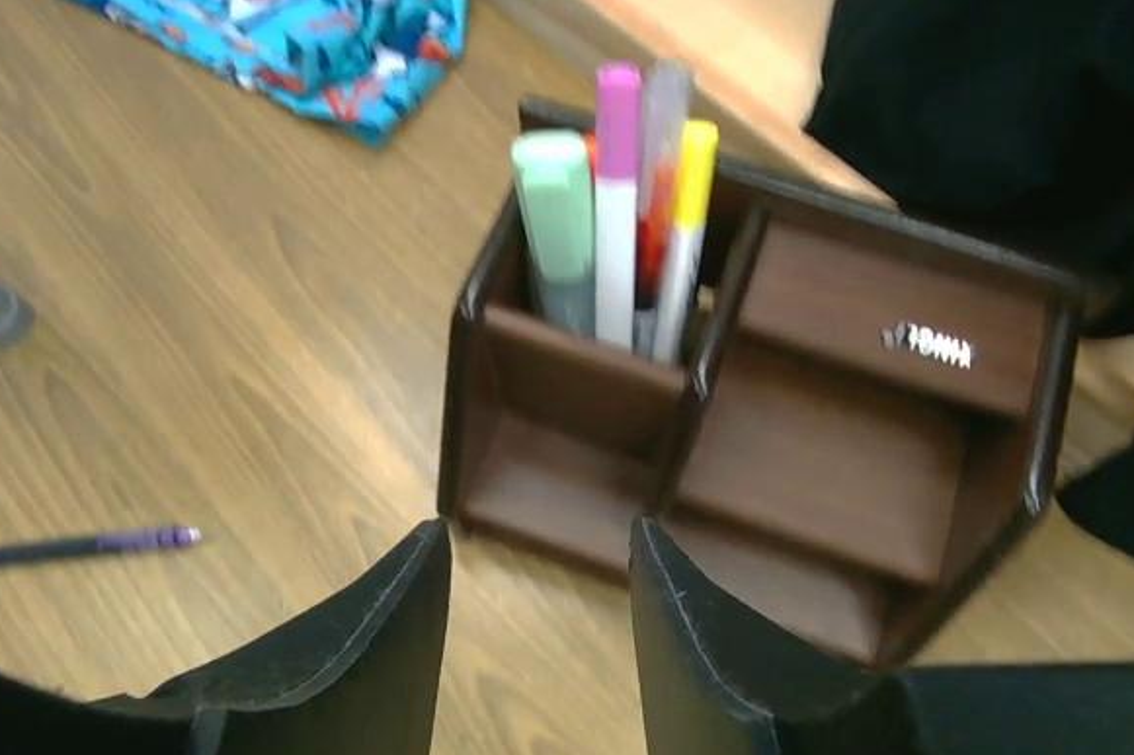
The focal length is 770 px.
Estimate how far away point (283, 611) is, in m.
0.334
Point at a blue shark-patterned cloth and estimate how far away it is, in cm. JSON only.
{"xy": [350, 43], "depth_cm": 42.8}
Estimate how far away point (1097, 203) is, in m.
0.318
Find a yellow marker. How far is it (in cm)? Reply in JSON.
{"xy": [701, 135], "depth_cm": 22.9}
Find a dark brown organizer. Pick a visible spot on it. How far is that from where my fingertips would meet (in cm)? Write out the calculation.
Where the fingertips would meet: at (538, 538), depth ≈ 14.9 cm
Dark brown organizer: at (844, 476), depth ≈ 26.9 cm
Forward = object depth − fingertip depth = 26.9 − 14.9 = 12.0 cm
Right of the fingertips ≈ 10.3 cm
Down from the fingertips ≈ -0.6 cm
Straight-line distance = √(forward² + right² + down²) = √(12.0² + 10.3² + (-0.6)²) = 15.8 cm
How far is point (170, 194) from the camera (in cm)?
41.5
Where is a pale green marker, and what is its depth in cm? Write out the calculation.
Position in the image: (549, 158)
Edges: (527, 238), (591, 228)
Span in the image = √((591 − 527)² + (238 − 228)²) = 65 px
Physical span ≈ 2.0 cm
Depth = focal length × physical span / span in the image = 770 × 2.0 / 65 = 23.7 cm
